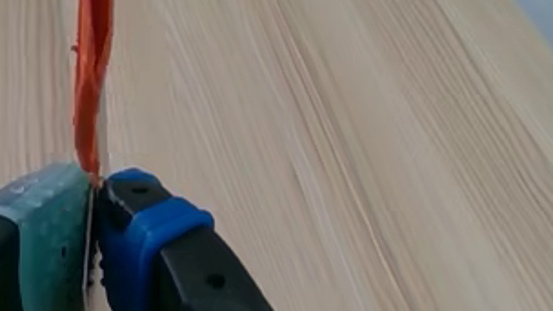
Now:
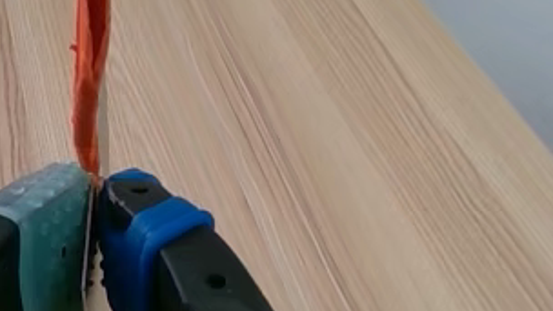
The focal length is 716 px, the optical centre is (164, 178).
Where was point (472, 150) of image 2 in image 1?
[540, 136]
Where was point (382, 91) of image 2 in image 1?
[446, 70]
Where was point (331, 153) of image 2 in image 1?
[388, 131]
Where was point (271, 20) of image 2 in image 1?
out of view
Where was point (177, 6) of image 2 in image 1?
out of view
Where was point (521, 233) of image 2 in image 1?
out of view
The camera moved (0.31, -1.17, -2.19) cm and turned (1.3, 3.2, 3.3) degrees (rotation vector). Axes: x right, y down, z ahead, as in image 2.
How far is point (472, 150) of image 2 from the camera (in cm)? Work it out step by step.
In image 1: (540, 136)
Lens distortion: small
Without the rotation = (540, 136) rotated by (-1.3, -3.2, -3.3) degrees = (487, 133)
Disparity in y = 133 − 150 = -17 px
Pixels from centre = 133 − 178 = -45 px
Depth = (focal length × move down − pixels from centre × move ahead) ÷ disparity = (716 × (-1.17) − (-45) × (-2.19)) ÷ (-17) = (-837.72 − 98.55) ÷ (-17) = -936.27 ÷ (-17) = 55.1 cm
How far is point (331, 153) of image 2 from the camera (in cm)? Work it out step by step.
In image 1: (388, 131)
Lens distortion: small
Without the rotation = (388, 131) rotated by (-1.3, -3.2, -3.3) degrees = (342, 136)
Disparity in y = 136 − 153 = -17 px
Pixels from centre = 136 − 178 = -42 px
Depth = (focal length × move down − pixels from centre × move ahead) ÷ disparity = (716 × (-1.17) − (-42) × (-2.19)) ÷ (-17) = (-837.72 − 91.98) ÷ (-17) = -929.7 ÷ (-17) = 54.7 cm
